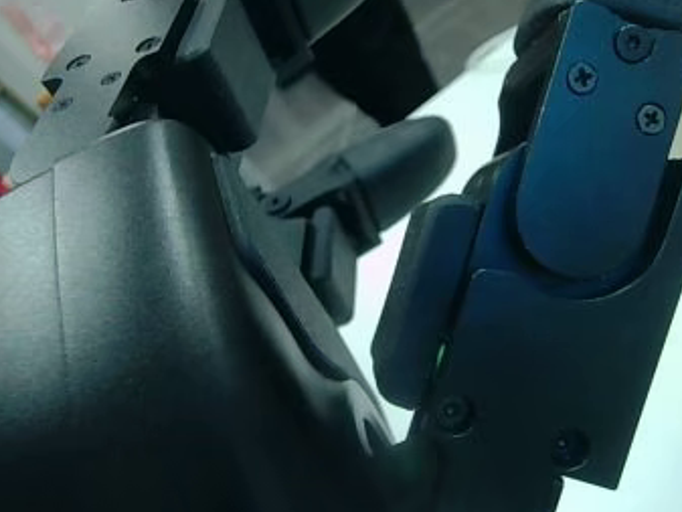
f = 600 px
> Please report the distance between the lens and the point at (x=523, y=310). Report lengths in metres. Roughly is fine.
0.07 metres or so.
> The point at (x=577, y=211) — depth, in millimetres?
The depth is 68 millimetres.
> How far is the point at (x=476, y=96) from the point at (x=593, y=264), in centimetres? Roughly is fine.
Close to 48 centimetres.
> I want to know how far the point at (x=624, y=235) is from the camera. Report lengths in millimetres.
It's roughly 68 millimetres from the lens.
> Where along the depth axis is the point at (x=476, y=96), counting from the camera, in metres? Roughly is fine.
It's 0.52 metres away.
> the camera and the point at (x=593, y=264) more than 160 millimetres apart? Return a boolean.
false
